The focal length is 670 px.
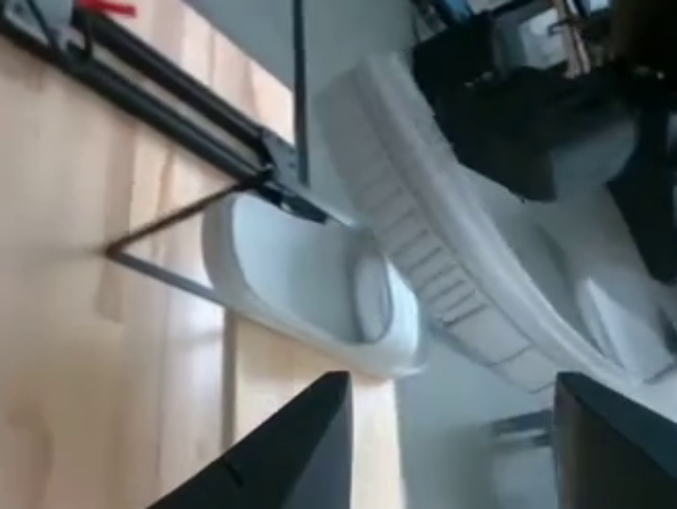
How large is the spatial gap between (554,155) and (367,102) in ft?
0.166

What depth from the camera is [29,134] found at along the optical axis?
55.4 centimetres

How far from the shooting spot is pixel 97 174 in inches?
23.49

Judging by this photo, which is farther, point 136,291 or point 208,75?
point 208,75

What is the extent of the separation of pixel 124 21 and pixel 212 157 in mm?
150

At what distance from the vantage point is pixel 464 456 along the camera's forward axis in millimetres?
2877

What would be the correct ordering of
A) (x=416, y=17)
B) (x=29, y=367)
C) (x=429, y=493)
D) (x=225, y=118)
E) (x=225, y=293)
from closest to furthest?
(x=225, y=293) < (x=29, y=367) < (x=225, y=118) < (x=429, y=493) < (x=416, y=17)

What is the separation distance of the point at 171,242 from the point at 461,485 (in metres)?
2.466

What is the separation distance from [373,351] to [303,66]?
2.437 metres

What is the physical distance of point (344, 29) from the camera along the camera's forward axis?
126.93 inches

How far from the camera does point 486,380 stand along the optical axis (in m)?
3.364

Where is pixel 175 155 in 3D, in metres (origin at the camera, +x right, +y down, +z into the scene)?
(-0.158, -0.097, 0.685)

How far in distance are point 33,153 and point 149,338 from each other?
0.171 m

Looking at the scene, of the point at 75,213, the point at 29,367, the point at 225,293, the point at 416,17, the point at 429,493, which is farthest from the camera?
the point at 416,17

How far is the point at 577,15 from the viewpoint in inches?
150.48

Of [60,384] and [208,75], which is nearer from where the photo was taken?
[60,384]

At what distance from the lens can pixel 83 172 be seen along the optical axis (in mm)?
585

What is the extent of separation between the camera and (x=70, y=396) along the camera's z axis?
1.658 ft

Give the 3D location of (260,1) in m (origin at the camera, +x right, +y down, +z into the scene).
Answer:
(-0.295, -0.981, 2.686)

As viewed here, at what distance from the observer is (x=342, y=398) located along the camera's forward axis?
0.304 ft

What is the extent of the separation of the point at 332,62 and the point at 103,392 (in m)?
2.660

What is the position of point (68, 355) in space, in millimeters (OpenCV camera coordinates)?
(-198, 75, 516)

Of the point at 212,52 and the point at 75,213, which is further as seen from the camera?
the point at 212,52
